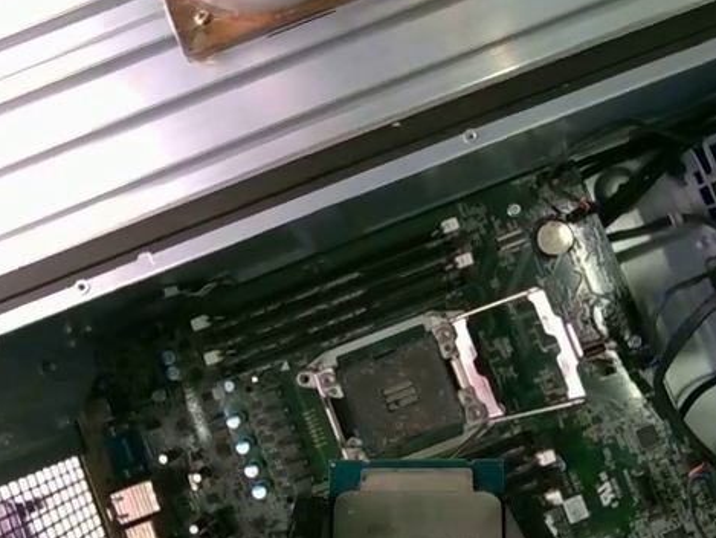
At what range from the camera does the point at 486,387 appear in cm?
32.7

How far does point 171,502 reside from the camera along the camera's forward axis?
339 mm

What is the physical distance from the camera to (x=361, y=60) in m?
0.381

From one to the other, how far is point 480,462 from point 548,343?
19.3 cm

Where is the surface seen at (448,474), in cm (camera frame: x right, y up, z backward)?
(2.3, -5.3, -15.6)

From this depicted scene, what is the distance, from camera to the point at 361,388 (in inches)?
13.33

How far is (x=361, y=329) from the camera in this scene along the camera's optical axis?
1.127ft

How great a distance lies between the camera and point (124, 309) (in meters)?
0.297

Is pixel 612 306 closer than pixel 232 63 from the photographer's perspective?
Yes

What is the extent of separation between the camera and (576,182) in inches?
13.62

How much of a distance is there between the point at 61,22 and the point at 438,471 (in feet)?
1.254

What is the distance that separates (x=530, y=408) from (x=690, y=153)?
0.568 ft

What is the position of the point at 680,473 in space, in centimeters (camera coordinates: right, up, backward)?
(18.1, -11.4, -32.8)

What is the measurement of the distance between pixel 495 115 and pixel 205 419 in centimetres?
23.9

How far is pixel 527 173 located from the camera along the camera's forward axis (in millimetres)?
349

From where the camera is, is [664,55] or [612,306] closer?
[664,55]

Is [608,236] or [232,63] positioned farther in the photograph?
[232,63]

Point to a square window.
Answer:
(524,353)
